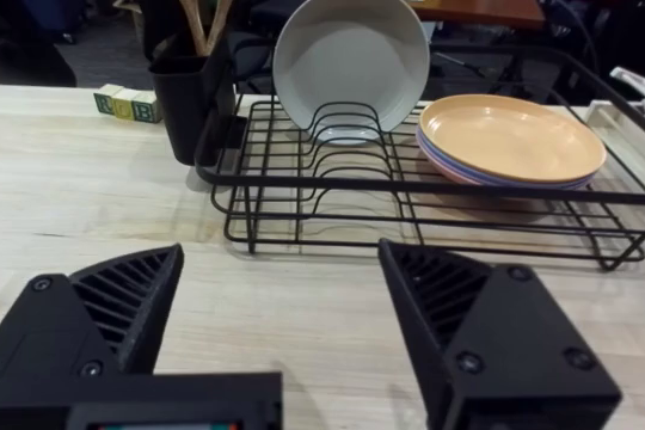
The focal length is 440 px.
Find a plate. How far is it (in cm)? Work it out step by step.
Pixel: (350, 59)
Edge pixels: (274, 72), (428, 72)
Size in the image = 428 − 274 = 154 px
Real size ≈ 17.7 cm
Depth = focal length × real size / size in the image = 440 × 17.7 / 154 = 50.6 cm
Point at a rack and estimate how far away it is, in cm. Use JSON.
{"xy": [428, 213], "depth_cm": 44.4}
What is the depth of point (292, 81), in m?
0.514
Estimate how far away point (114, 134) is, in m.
0.557
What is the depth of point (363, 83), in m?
0.521
